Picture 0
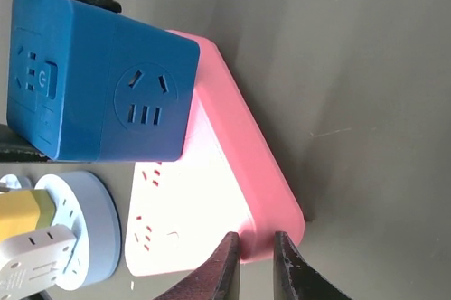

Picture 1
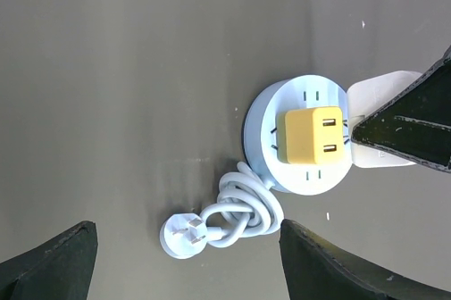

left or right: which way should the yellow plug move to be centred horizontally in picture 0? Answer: right
